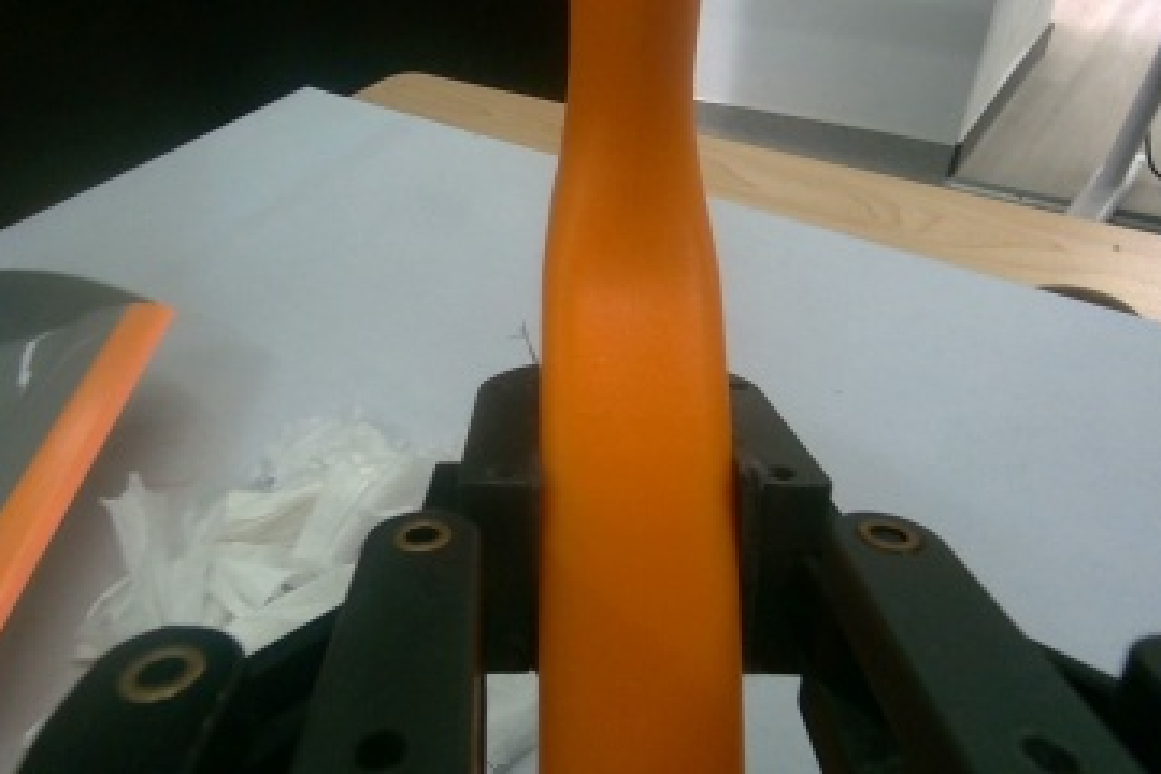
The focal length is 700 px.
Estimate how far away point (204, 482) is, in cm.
26.9
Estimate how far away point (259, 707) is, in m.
0.062
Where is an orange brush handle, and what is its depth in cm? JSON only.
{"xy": [640, 646], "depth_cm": 7.2}
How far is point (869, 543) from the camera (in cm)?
7.0
